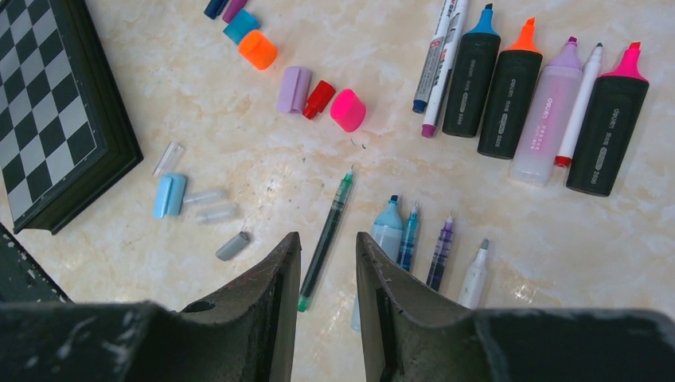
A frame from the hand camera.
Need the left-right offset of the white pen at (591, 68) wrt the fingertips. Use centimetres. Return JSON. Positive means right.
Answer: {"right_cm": 17.1}
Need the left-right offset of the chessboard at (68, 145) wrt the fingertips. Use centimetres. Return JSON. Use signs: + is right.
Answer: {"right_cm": -27.9}
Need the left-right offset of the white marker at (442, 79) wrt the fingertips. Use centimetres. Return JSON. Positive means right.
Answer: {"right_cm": 8.2}
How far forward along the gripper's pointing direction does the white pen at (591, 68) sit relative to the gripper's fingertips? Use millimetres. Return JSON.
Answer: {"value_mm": 126}
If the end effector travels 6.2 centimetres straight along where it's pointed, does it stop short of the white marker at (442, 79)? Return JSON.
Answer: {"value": true}
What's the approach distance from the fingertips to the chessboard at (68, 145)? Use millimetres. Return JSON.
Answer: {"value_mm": 191}
